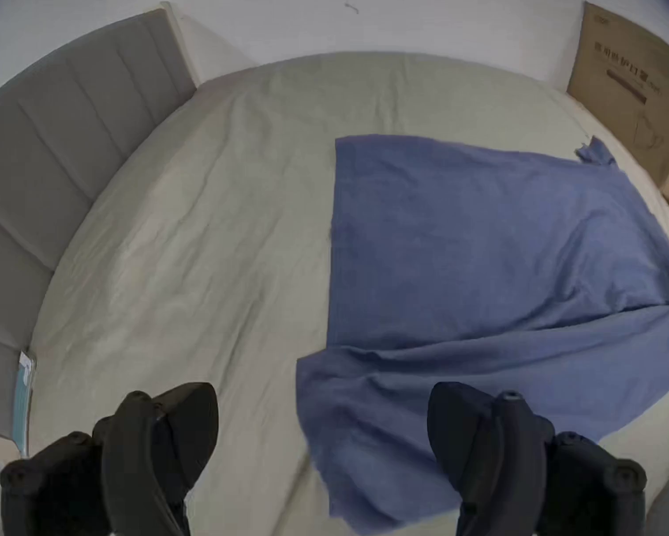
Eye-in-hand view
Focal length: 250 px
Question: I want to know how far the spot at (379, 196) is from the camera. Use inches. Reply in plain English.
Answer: Along the camera's viewing axis, the spot at (379, 196) is 9.5 inches out.

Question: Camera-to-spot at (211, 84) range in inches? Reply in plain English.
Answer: The camera sees the spot at (211, 84) at a depth of 24.5 inches.

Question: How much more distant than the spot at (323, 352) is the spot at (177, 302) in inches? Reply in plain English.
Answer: The depth gap between the spot at (323, 352) and the farther spot at (177, 302) is 1.2 inches.

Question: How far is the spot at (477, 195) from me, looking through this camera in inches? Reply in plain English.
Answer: The spot at (477, 195) lies at roughly 9.3 inches from the camera.

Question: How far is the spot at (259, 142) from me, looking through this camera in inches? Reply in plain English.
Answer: From the lens, the spot at (259, 142) is about 12.8 inches away.

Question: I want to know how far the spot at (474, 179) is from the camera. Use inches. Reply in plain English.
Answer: From where the picture was taken, the spot at (474, 179) is about 9.9 inches away.

